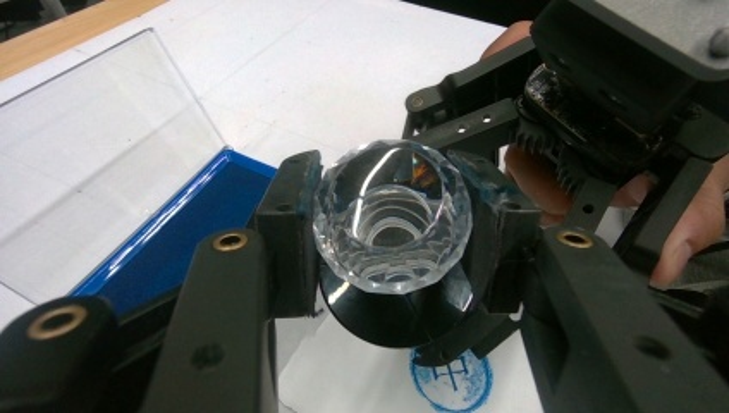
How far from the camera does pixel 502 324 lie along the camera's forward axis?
12.5 cm

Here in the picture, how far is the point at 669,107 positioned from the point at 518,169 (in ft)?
0.26

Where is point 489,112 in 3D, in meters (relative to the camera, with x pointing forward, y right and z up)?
(0.143, 0.048, 0.036)

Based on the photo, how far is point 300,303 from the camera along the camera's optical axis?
0.09 metres

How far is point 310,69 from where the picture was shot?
35.6cm

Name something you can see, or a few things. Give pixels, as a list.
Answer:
- faceted clear knob [392,214]

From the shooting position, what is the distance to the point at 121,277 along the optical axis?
0.637 feet

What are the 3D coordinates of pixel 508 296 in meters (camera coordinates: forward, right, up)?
(0.087, 0.033, -0.021)

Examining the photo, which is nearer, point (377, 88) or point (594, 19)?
point (594, 19)

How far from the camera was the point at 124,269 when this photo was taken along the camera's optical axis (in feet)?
0.65

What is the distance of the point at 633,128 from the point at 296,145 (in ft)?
0.73

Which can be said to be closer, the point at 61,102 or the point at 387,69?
the point at 61,102

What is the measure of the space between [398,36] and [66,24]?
1.184ft

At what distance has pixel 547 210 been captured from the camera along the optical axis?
0.16m

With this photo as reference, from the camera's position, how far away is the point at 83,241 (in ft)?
0.73

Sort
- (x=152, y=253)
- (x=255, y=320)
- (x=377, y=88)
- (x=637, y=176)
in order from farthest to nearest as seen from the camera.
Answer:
(x=377, y=88) > (x=152, y=253) > (x=637, y=176) > (x=255, y=320)

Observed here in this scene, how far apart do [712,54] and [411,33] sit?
0.38 m

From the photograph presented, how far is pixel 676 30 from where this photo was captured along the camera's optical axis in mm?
77
